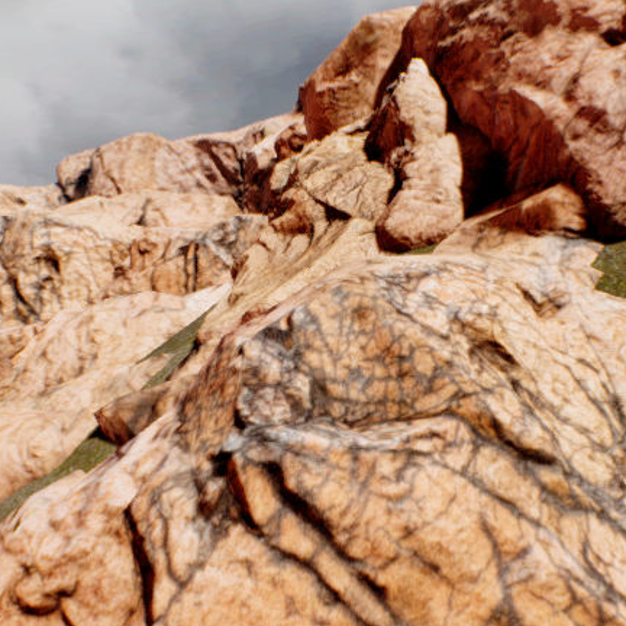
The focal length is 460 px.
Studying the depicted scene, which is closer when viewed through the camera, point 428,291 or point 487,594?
point 487,594

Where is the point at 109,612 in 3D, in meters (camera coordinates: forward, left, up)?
(3.79, 1.71, -2.53)

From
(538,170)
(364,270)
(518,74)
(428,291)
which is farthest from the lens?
(518,74)

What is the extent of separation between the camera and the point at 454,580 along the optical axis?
10.7 feet

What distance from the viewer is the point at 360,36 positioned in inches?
507

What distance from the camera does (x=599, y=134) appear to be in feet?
22.2

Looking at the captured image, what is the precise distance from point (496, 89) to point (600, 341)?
5377 mm

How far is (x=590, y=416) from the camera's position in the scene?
457 cm

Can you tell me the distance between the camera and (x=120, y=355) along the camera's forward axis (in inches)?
456

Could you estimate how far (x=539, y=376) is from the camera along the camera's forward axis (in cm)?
452

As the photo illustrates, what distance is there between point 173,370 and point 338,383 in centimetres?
568

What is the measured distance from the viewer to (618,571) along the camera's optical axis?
3.41m

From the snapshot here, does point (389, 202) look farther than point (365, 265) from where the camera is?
Yes

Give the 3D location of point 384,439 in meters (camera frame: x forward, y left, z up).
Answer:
(3.80, -0.61, -1.07)

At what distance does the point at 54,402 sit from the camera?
10.5 metres

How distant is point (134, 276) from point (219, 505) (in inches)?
1201

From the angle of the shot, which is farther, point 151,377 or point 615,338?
point 151,377

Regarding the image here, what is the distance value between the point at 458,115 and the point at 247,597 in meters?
9.64

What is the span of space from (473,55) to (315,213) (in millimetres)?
4379

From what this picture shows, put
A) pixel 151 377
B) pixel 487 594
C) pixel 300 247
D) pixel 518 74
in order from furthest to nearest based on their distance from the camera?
pixel 300 247, pixel 151 377, pixel 518 74, pixel 487 594

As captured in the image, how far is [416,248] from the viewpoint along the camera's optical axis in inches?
337

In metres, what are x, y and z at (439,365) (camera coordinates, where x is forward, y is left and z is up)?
(4.01, -1.12, -0.47)

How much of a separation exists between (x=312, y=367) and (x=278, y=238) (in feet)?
22.2
